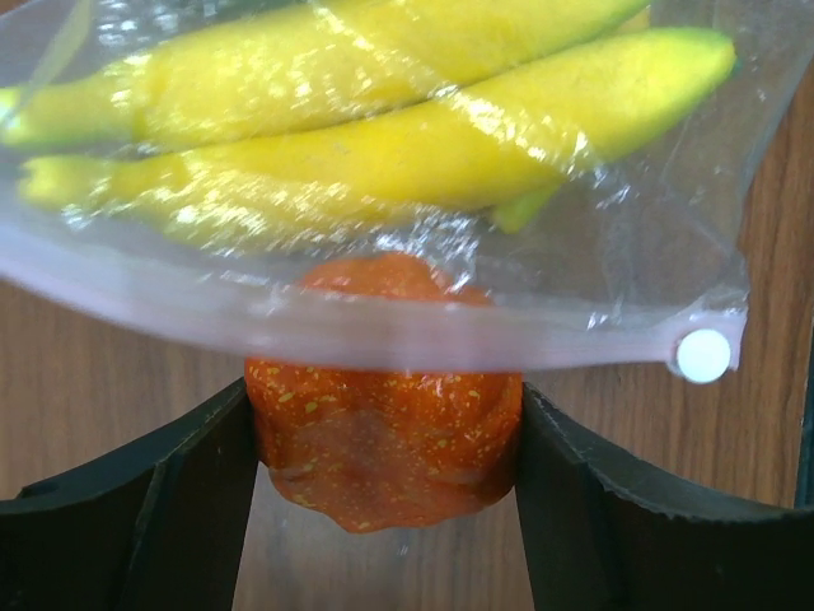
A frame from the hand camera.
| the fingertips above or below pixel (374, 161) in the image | below |
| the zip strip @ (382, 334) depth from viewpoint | 112 millimeters |
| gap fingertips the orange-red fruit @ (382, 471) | 34 millimeters |
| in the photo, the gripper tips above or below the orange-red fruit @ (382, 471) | above |
